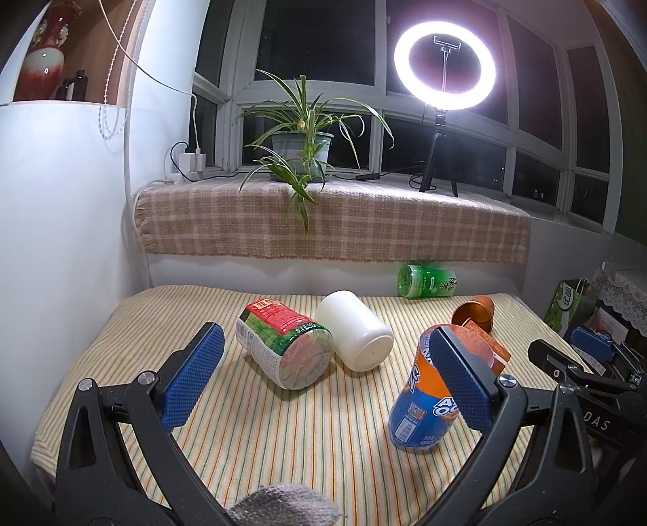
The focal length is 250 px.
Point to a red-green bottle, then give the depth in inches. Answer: (x=286, y=344), 9 inches
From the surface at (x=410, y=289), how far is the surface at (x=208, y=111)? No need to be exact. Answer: about 41 inches
